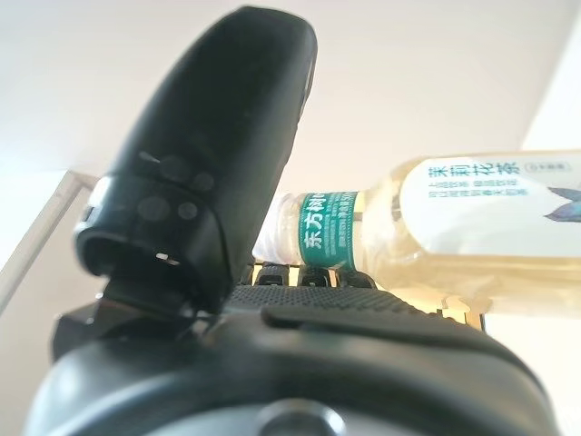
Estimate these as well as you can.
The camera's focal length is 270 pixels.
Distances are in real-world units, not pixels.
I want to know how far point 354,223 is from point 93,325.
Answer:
10.2 centimetres.
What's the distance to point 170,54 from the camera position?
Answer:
28.8 centimetres.
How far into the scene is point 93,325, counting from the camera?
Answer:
5.1 centimetres.
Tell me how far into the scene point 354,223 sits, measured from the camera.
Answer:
12.2 centimetres.
